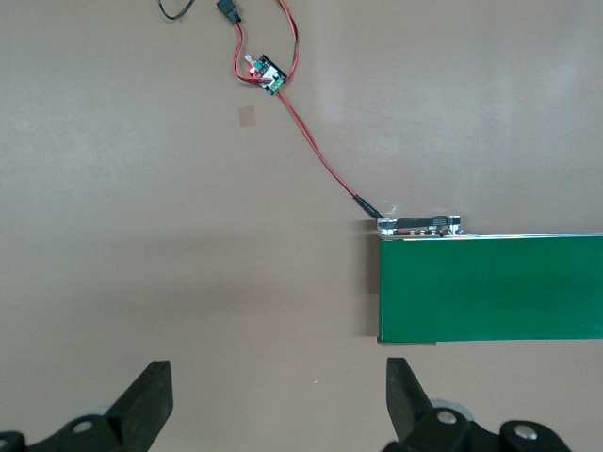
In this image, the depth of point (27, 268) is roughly 23.0 inches.
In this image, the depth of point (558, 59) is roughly 20.4 inches.
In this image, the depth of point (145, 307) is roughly 23.3 inches.
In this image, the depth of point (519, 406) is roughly 23.7 inches.
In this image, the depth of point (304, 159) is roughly 21.6 inches.
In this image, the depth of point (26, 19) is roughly 20.8 inches.
